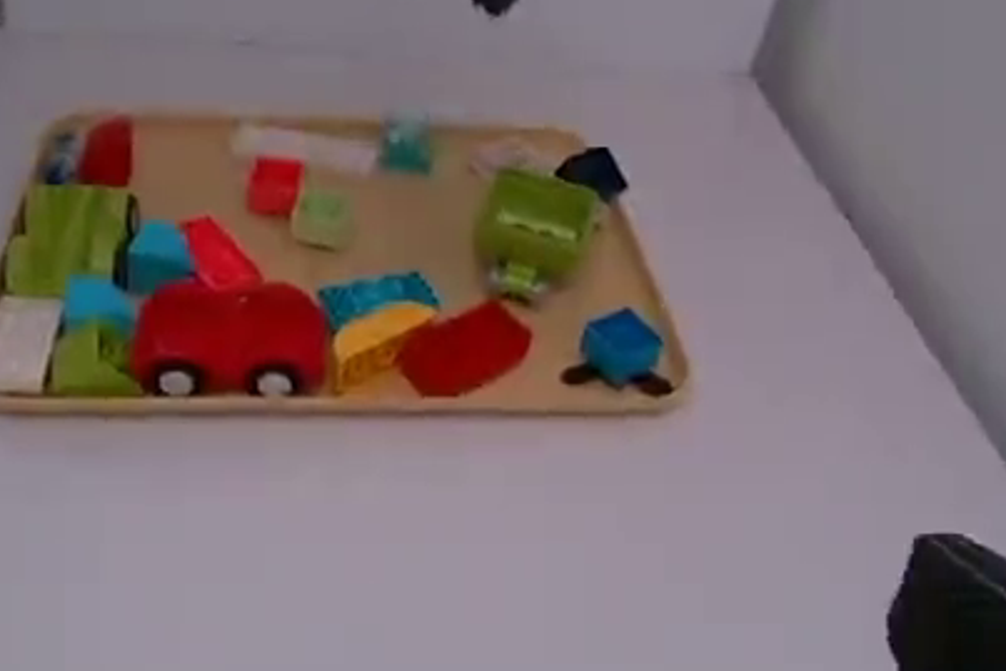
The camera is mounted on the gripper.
Prompt: What is the longest measurement of the red car? Roughly is fine.
Response: 4in

Prompt: the depth at the red car? Roughly is fine.
Response: 19in

Prompt: Estimate the distance that separates the red car located at (260,337) and the wooden tray located at (415,218). Roughly is fine.
Response: 7in

